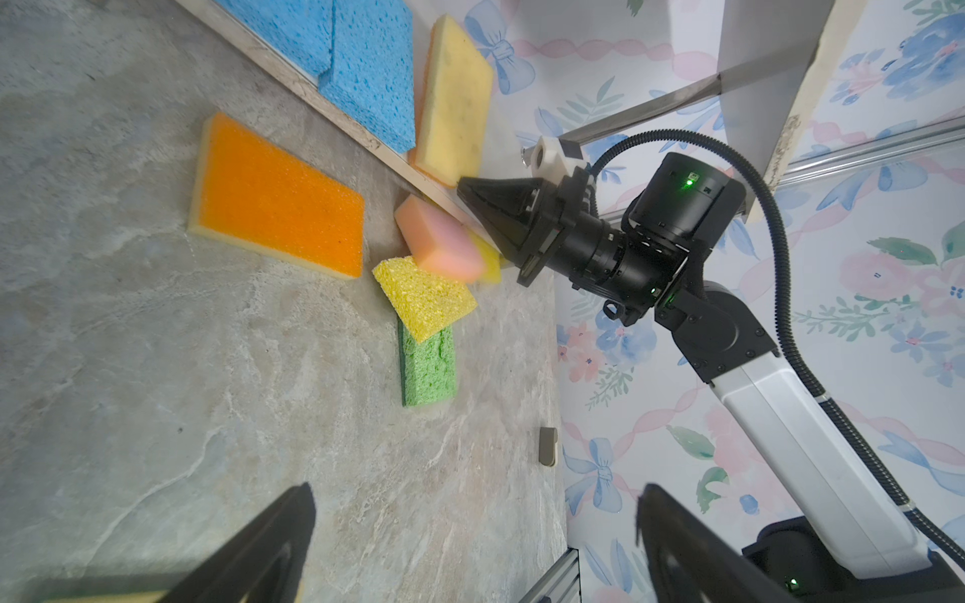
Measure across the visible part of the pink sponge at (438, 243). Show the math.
Actual size ≈ 11.6 cm
Edges: (400, 205), (475, 280)
Apparent size = √((475 − 400)² + (280 − 205)²) = 106 px
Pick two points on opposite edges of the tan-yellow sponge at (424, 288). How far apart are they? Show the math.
Actual size ≈ 7.5 cm
Edges: (405, 257), (447, 325)
Apparent size = √((447 − 405)² + (325 − 257)²) = 80 px
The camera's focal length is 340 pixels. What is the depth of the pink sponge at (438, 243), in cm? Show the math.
Distance from the camera = focal length × actual size / apparent size = 340 × 11.6 / 106 = 37.2 cm
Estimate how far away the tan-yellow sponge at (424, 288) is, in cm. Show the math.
Distance from the camera = focal length × actual size / apparent size = 340 × 7.5 / 80 = 31.9 cm
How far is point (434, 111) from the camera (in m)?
0.28
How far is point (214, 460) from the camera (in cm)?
19.8
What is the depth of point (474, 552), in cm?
41.2
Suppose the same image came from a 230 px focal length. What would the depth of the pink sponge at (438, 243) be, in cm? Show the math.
Distance from the camera = focal length × actual size / apparent size = 230 × 11.6 / 106 = 25.2 cm
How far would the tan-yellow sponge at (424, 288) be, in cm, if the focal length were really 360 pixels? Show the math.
Distance from the camera = focal length × actual size / apparent size = 360 × 7.5 / 80 = 33.8 cm
